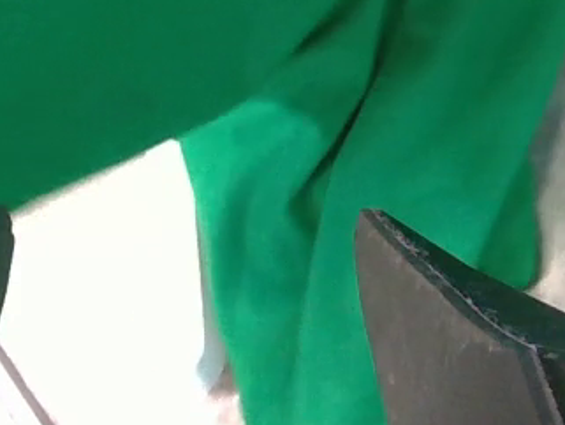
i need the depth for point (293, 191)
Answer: Estimated at 11.6 in.
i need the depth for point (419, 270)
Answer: Estimated at 4.3 in.
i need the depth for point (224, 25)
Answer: Estimated at 9.1 in.
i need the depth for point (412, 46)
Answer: Estimated at 10.7 in.
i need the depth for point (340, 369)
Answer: Estimated at 11.2 in.
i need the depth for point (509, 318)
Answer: Estimated at 3.6 in.
